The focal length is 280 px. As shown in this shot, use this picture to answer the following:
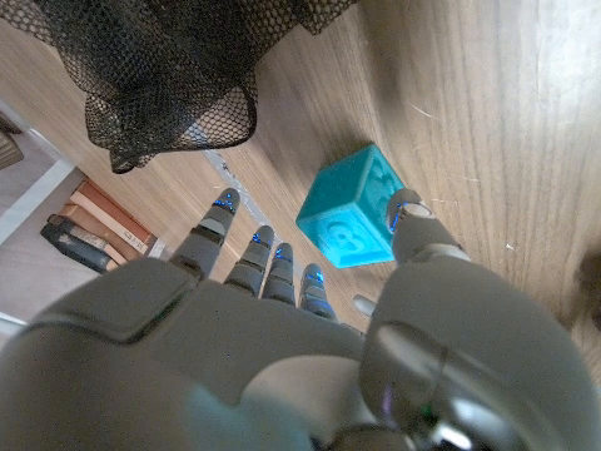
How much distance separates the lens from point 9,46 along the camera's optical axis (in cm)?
25.8

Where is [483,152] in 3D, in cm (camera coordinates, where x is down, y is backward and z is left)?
(-4.0, -17.0, -11.0)

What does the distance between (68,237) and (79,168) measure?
90 mm

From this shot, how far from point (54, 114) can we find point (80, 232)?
14.6 centimetres

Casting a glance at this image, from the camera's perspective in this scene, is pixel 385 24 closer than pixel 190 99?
Yes

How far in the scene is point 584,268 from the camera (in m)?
0.205

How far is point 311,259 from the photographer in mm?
343

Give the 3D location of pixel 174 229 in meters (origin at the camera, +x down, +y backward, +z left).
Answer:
(0.007, -0.428, 0.196)

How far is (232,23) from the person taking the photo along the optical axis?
0.158 metres

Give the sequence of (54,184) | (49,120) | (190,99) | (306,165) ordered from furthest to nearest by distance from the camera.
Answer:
(54,184)
(49,120)
(306,165)
(190,99)

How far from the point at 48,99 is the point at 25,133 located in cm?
9.5

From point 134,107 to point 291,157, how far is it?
0.383 feet

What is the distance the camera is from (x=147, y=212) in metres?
0.415

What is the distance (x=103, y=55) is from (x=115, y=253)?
0.308m

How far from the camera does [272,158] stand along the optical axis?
0.239 metres

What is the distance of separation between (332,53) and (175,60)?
10.2 cm

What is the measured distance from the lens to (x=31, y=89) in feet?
0.963

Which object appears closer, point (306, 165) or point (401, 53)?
point (401, 53)

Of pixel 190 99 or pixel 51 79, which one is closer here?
pixel 190 99

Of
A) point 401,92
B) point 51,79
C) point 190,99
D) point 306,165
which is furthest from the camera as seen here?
point 51,79

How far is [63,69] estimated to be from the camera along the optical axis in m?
0.253

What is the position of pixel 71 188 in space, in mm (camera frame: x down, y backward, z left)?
(-47, -381, 316)

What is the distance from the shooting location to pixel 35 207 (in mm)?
347
